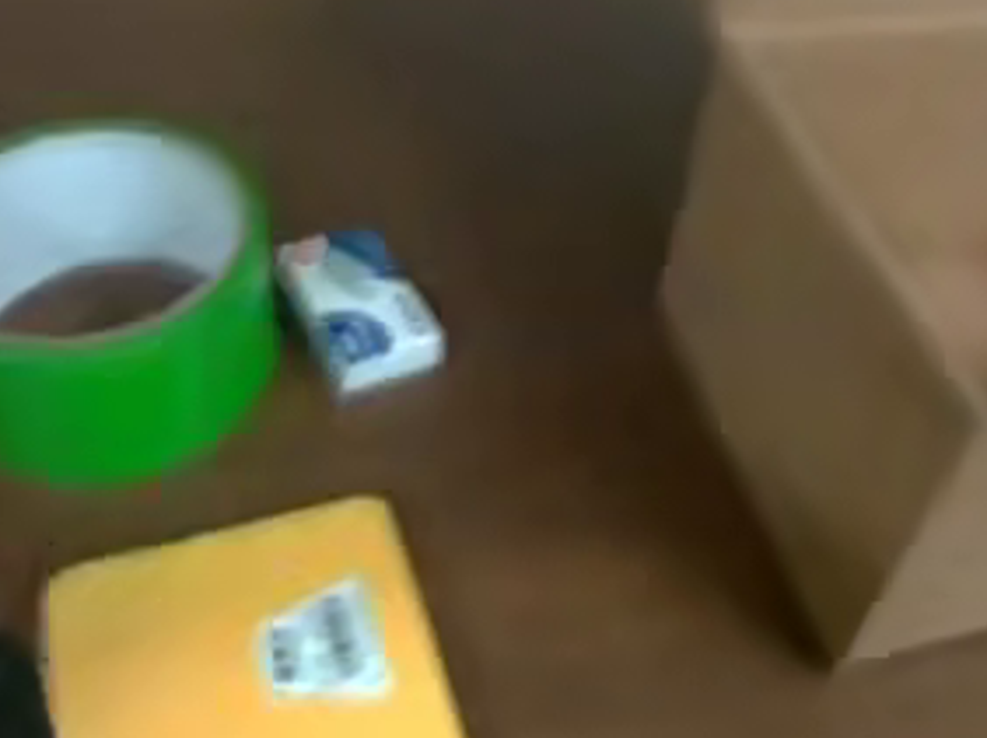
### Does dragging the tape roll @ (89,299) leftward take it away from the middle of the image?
Yes

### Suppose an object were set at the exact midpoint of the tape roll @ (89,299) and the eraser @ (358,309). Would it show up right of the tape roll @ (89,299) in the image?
Yes

